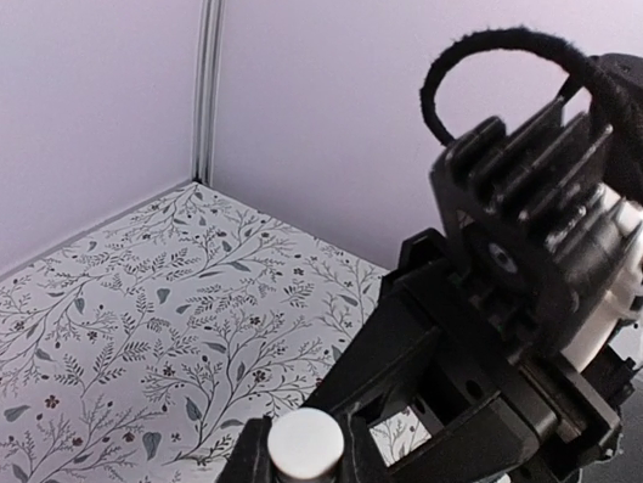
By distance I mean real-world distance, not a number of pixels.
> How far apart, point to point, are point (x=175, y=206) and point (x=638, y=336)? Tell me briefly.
Approximately 0.731m.
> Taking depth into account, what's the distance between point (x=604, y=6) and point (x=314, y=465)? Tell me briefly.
I get 0.617m.
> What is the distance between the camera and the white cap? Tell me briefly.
The depth is 0.078m.
